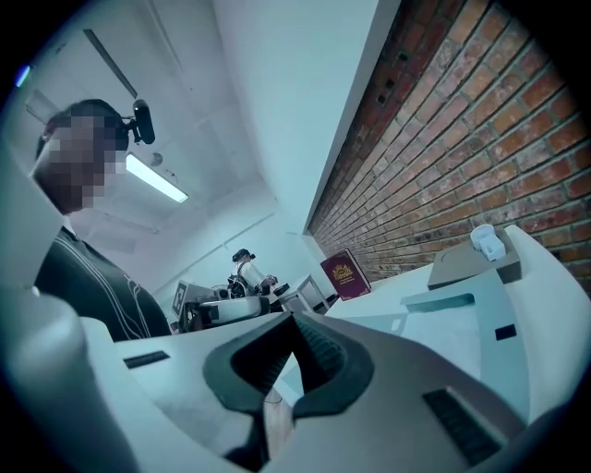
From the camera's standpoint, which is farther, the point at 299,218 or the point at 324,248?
the point at 324,248

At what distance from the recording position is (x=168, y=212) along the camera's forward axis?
2294mm

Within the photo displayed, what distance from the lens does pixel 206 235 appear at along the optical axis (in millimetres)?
2602

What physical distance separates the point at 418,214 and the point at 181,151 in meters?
2.610

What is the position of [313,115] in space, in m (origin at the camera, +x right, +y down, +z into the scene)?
(0.089, -0.615, 0.567)

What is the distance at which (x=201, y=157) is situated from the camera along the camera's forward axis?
1.743 metres

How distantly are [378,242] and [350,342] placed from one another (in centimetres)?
100.8

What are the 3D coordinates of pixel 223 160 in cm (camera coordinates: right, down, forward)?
(-121.2, -130.0, 203.1)

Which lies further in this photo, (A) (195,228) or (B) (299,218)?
(A) (195,228)

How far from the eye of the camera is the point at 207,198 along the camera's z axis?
2575 mm

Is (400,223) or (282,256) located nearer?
(400,223)

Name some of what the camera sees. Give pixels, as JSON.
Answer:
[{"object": "folder", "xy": [466, 326]}]

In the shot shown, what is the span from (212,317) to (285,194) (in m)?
1.895

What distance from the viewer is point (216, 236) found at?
2606mm

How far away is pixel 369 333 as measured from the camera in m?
0.068

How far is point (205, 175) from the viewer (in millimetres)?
2087

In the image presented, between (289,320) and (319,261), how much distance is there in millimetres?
2380

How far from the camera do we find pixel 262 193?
2807mm
